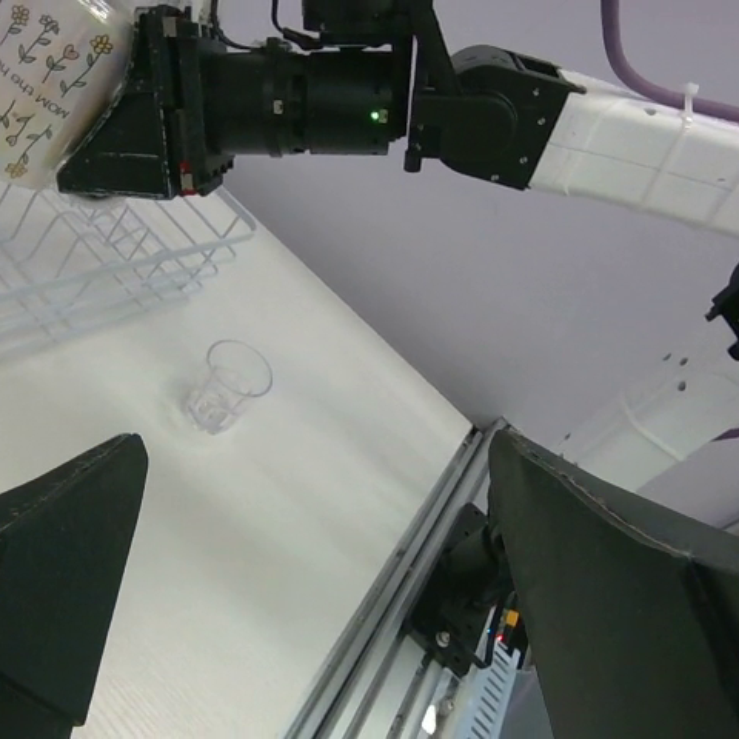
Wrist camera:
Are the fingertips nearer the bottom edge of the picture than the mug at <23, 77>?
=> yes
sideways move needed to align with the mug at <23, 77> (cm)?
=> 15.9 centimetres to the left
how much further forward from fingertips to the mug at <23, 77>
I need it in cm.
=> 24.5 centimetres
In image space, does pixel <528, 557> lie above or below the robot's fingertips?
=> below
